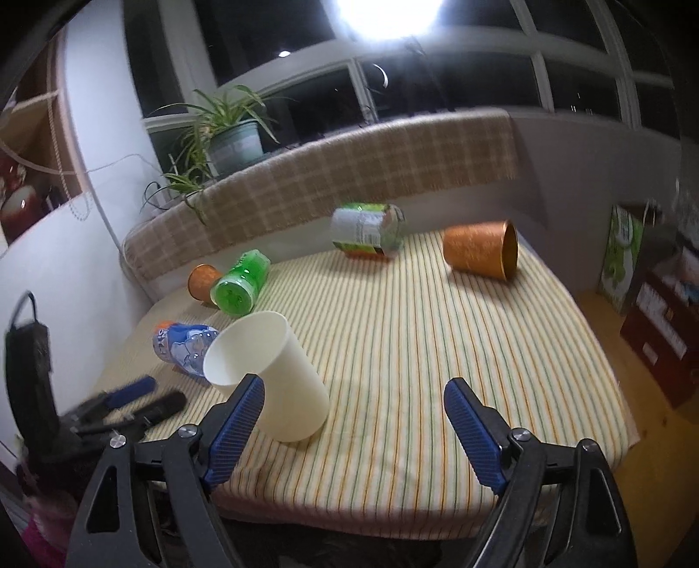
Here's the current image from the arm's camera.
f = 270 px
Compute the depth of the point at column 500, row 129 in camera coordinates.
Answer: Roughly 33.1 centimeters
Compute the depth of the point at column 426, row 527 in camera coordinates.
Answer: Roughly 13.7 centimeters
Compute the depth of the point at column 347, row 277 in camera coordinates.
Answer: Roughly 39.8 centimeters
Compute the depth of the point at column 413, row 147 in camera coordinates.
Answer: Roughly 37.9 centimeters
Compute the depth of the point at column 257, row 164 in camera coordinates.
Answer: Roughly 41.9 centimeters
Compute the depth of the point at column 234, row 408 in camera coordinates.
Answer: Roughly 8.5 centimeters
